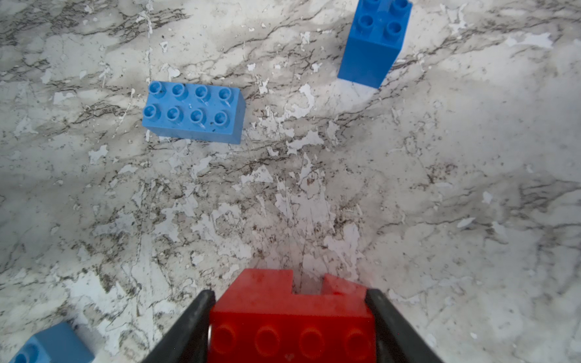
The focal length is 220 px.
distance between the spot at column 109, row 287 and the spot at column 265, row 297 (centimeters):
13.0
the spot at column 109, row 287 camera distance (centimeters):
14.7
farther-by the spot at column 370, row 88 vs the spot at column 265, row 297 (centimeters):
7.7
